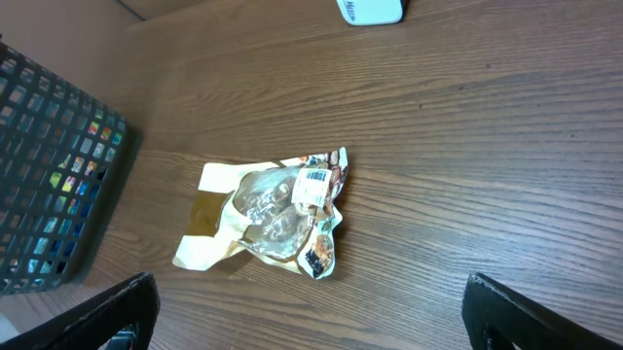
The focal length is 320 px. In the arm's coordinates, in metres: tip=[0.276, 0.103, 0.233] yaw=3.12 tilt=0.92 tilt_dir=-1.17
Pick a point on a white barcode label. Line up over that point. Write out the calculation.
White barcode label: pixel (310, 190)
Going straight down, the gripper lands at: (434, 297)
Error right in the image ~ -0.115 m
Error up in the image ~ 0.115 m
Image right, in the arm's axes = (cos(yaw), sin(yaw)) = (cos(3.12), sin(3.12)) = (-1.000, 0.022)
Image up, in the arm's axes = (-sin(yaw), cos(yaw)) = (-0.022, -1.000)
Move = error right * image right + error up * image up = -0.115 * (-1.000, 0.022) + 0.115 * (-0.022, -1.000) = (0.112, -0.118) m
Target = tip + move = (0.276, 0.103) + (0.112, -0.118) = (0.388, -0.015) m
Length of the move = sqrt(0.112**2 + (-0.118)**2) = 0.163 m
Lined up before moving (within 0.02 m)? 0.163 >= 0.02, so no
